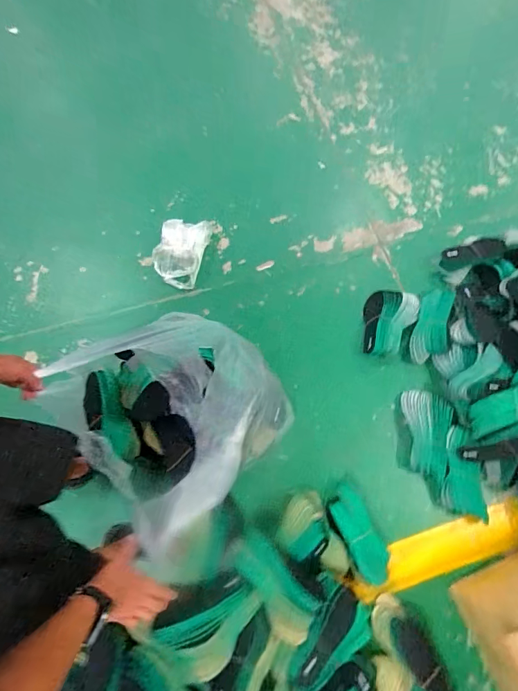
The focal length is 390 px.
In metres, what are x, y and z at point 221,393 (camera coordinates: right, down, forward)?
(-0.097, 0.125, 1.013)

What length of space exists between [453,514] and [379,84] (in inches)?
92.93

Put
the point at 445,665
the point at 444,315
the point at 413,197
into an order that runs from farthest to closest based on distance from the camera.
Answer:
the point at 413,197, the point at 444,315, the point at 445,665

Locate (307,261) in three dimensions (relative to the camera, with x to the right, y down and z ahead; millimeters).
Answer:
(204, -352, 1626)

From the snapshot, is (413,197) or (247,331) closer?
(247,331)

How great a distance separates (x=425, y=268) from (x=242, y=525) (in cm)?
120.9

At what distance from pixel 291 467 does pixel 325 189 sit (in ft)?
4.059

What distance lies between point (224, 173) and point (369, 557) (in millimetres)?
1773

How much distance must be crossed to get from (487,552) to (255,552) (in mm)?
778

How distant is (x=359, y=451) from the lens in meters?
1.358

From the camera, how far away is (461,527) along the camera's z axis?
132.3 centimetres

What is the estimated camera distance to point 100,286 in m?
1.597

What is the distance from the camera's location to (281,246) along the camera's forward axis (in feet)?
5.482

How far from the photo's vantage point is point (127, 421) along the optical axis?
42.95 inches

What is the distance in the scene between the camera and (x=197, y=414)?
0.965m

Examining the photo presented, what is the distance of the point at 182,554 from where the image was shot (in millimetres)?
1136

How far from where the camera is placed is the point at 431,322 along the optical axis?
1.523 metres

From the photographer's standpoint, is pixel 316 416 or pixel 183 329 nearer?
pixel 183 329

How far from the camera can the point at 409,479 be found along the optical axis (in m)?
1.318

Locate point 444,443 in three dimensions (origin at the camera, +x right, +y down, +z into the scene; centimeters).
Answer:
(63.2, 33.4, 132.6)

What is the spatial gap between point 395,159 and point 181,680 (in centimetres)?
207.6

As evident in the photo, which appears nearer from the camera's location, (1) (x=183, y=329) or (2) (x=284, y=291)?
(1) (x=183, y=329)

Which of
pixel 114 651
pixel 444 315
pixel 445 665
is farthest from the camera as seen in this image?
pixel 444 315
